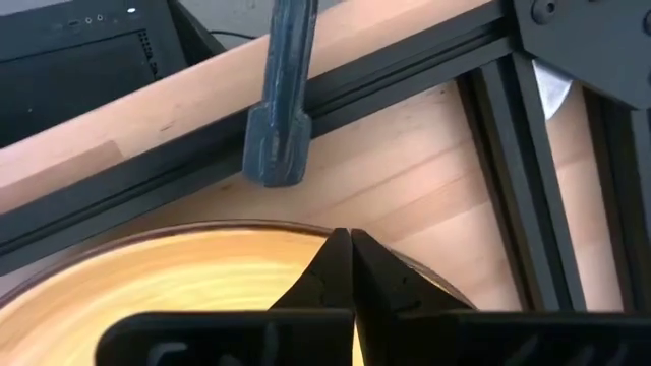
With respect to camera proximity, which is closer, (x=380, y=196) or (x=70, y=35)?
(x=380, y=196)

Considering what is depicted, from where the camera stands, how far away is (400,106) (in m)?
0.161

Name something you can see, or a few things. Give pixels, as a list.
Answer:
- grey clamp [280, 102]

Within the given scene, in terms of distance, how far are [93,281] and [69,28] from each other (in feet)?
1.959

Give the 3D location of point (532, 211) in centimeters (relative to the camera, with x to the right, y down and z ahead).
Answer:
(10.7, 1.4, 16.7)

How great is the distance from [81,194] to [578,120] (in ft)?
0.804

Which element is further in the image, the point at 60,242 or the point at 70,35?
the point at 70,35

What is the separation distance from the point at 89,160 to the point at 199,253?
67mm

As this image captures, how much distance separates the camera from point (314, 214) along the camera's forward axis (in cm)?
17.0

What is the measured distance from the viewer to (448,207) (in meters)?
0.175

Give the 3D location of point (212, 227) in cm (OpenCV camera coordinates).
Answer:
(-4.9, 1.9, 14.5)

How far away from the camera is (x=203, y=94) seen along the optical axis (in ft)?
0.490

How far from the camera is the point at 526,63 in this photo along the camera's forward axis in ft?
0.488

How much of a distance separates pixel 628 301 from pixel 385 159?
0.586ft

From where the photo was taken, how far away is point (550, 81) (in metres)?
0.158

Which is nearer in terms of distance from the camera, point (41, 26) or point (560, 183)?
point (560, 183)

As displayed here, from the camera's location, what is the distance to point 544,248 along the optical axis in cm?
17.5

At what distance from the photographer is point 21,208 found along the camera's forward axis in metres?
0.140
